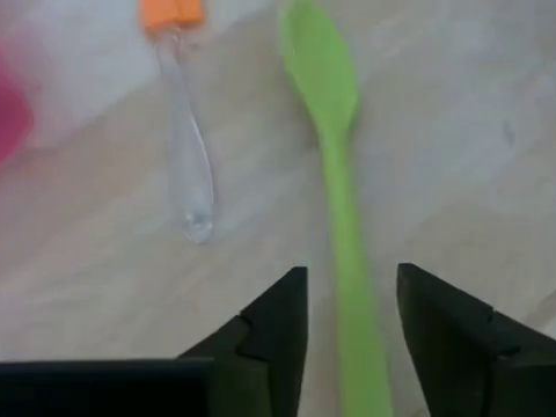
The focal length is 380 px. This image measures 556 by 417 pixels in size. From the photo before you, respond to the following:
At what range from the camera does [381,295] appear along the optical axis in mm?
136

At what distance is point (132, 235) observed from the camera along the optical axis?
0.567 ft

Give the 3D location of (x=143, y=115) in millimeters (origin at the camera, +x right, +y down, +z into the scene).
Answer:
(-66, -46, 194)

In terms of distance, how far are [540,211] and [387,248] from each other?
0.058m

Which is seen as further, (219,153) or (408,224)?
(219,153)

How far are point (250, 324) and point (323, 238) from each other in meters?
0.083

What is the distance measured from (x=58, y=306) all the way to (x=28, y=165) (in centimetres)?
7.8

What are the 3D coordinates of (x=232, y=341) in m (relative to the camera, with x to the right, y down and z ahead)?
(-0.008, 0.022, 0.064)

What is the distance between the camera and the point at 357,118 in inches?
6.37

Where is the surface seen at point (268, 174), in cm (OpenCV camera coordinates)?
(-0.4, -1.5, 16.5)

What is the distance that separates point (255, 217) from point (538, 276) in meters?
0.110

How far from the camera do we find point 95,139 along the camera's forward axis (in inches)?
7.73

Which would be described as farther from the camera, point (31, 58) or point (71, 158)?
point (31, 58)

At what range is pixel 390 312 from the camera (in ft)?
0.437

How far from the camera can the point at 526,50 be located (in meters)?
0.152

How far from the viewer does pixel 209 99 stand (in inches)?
7.32

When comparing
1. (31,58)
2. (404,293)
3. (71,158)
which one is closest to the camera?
(404,293)

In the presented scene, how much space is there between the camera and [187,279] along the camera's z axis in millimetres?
159

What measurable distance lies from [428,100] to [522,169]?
0.048m

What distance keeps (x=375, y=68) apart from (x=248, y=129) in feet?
0.211

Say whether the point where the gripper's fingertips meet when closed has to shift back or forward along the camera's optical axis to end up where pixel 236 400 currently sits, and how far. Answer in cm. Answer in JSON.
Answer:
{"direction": "back", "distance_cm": 6.4}

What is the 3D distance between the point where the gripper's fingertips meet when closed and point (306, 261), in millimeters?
41

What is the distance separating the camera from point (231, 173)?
0.170 meters

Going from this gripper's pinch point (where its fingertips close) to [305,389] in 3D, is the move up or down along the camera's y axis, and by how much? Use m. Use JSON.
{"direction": "down", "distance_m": 0.045}

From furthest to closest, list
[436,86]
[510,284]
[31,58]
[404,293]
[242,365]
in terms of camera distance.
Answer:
[31,58] > [436,86] > [510,284] > [404,293] > [242,365]

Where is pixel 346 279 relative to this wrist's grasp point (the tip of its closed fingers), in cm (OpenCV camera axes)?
(0.4, 0.6, 2.7)
